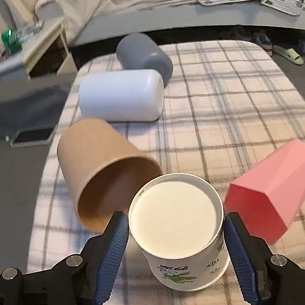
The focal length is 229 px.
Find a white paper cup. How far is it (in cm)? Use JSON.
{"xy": [180, 232], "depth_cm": 11.0}
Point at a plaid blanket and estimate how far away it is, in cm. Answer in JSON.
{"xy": [221, 113], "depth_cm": 30.7}
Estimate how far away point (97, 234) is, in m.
0.216
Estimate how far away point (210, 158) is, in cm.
26.3
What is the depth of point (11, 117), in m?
0.571
